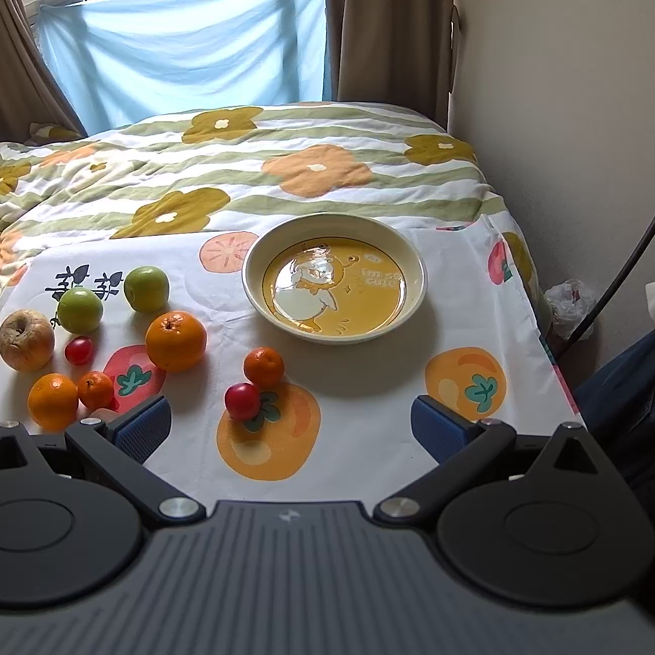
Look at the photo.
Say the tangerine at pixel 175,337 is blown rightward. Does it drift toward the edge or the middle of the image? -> the middle
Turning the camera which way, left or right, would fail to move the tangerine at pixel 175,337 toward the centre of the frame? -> right
